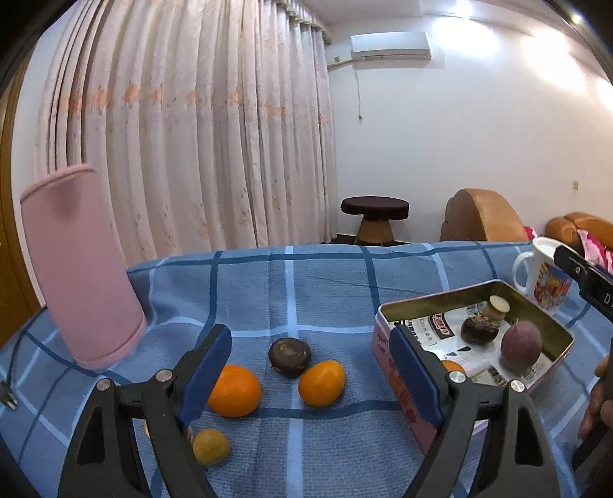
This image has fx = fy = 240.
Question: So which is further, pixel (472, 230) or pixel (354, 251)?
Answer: pixel (472, 230)

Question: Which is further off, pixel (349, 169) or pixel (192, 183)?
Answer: pixel (349, 169)

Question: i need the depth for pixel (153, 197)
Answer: 34.0 in

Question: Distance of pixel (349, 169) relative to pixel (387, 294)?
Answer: 95.1 in

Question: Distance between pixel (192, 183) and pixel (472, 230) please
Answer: 60.4 in

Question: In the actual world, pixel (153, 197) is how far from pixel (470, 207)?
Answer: 66.3 in

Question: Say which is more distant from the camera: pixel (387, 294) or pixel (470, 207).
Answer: pixel (470, 207)

